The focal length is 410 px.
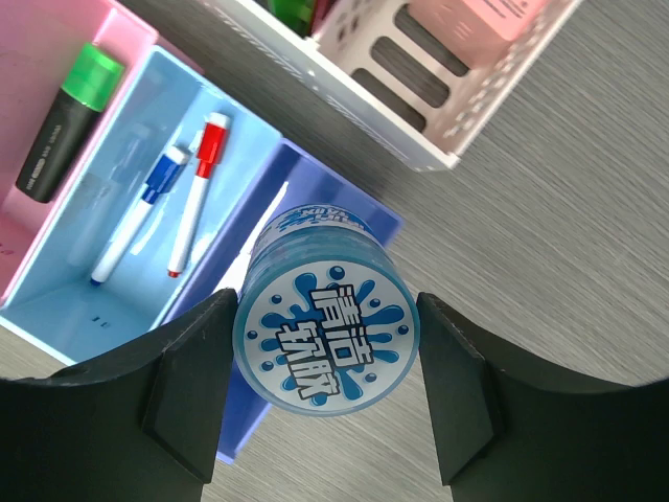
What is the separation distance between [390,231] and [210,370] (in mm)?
126

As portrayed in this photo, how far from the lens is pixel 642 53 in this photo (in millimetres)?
257

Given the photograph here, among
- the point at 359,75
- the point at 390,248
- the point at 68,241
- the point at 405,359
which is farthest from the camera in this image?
the point at 390,248

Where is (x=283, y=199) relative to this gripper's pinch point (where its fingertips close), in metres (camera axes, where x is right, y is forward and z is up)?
(-0.032, 0.126, 0.052)

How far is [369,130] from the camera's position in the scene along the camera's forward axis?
24.6cm

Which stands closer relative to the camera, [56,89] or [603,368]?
[56,89]

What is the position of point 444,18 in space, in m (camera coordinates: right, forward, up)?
(0.060, 0.223, 0.127)

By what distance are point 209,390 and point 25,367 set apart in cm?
28.2

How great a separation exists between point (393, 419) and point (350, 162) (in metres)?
0.190

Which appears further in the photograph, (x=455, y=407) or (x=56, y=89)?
(x=56, y=89)

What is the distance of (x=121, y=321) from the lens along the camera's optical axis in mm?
269

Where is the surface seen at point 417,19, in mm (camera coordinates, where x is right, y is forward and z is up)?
(50, 247, 141)

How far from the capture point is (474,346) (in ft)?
0.302

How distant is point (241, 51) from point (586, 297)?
28.6 cm

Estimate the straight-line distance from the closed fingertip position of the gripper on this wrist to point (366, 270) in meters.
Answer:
0.024

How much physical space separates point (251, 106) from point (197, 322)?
0.197m

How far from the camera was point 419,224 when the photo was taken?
278mm

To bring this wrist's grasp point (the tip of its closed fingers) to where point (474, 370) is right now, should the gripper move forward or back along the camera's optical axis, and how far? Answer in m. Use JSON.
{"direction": "back", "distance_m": 0.062}

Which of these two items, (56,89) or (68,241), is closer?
(68,241)

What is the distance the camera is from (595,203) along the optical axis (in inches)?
10.76

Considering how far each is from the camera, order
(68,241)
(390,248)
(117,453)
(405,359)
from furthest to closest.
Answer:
(390,248)
(68,241)
(405,359)
(117,453)

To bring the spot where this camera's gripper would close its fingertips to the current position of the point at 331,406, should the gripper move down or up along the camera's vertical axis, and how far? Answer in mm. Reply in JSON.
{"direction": "down", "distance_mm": 38}

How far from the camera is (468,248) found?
280 millimetres

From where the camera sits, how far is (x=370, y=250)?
0.142 metres

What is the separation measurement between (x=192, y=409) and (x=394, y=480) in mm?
270

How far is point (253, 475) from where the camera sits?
1.031 feet

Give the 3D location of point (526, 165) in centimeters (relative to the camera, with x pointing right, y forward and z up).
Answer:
(12.6, 27.0, 5.6)
